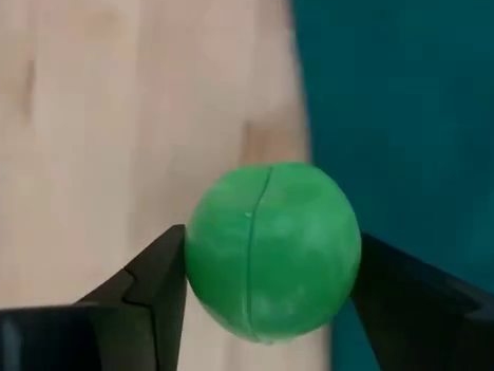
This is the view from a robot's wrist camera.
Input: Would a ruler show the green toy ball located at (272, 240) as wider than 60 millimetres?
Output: No
